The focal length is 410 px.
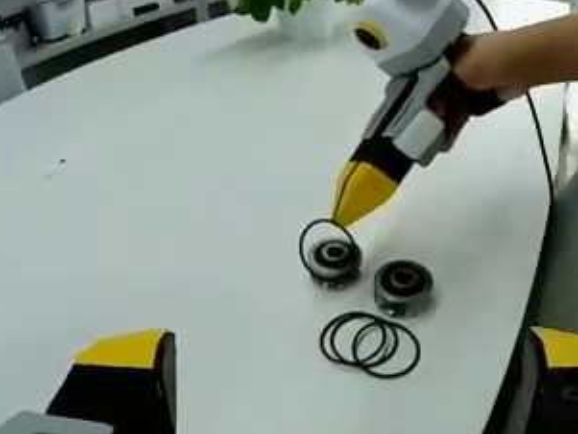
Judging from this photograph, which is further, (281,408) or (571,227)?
(571,227)

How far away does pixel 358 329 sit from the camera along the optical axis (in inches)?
10.59

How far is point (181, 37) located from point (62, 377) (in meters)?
1.13

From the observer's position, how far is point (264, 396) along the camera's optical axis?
23.8 cm

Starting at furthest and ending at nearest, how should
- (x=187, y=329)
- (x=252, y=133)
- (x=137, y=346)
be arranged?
1. (x=252, y=133)
2. (x=187, y=329)
3. (x=137, y=346)

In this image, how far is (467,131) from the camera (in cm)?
46.5

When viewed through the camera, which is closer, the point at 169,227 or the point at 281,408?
the point at 281,408

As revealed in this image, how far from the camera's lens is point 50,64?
88.48 inches

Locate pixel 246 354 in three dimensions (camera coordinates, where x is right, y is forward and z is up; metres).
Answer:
(-0.031, 0.265, -0.093)

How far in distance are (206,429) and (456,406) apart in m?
0.15

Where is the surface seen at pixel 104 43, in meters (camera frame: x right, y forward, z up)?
(-1.357, 2.480, 1.142)

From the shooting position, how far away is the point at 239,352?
26.7cm

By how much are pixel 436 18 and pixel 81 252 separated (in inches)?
14.79

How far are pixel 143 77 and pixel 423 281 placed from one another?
0.78 m

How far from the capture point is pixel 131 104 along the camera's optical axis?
69.7 cm

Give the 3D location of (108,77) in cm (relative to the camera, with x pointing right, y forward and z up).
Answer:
(-45.9, 89.5, 31.8)

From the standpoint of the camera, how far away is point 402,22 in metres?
0.23

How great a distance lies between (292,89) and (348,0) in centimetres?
32.6

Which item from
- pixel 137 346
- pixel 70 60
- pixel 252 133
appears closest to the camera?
pixel 137 346

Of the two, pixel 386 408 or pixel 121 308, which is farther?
pixel 121 308

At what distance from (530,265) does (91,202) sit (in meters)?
0.46

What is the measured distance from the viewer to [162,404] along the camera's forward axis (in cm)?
9.0

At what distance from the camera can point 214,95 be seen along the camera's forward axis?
26.62 inches
